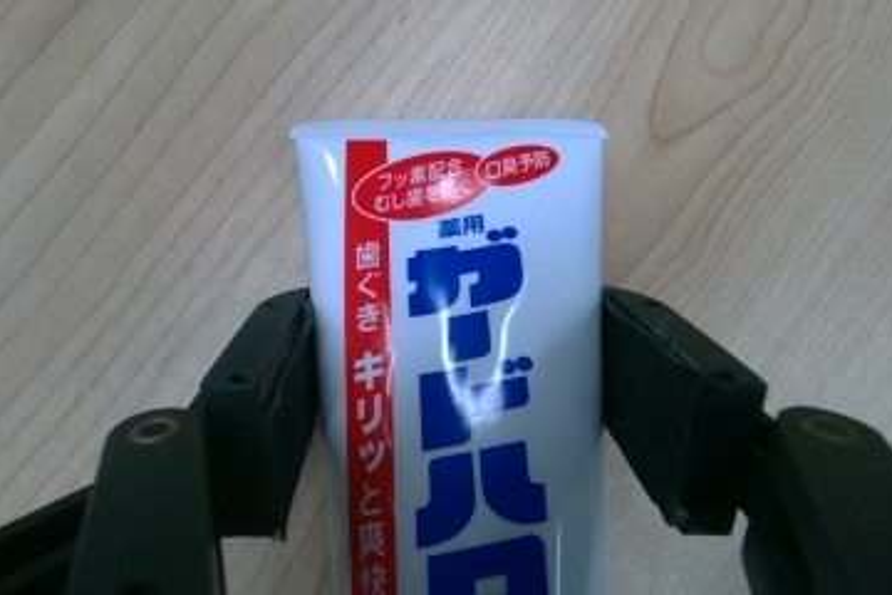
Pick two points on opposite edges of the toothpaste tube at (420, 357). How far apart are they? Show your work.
True size ≈ 4.3 cm
Endpoints: (319, 358), (597, 356)
Size in pixels = √((597 - 319)² + (358 - 356)²) = 278 px
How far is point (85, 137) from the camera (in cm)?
11.3
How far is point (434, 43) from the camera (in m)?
0.114
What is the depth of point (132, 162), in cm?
11.3
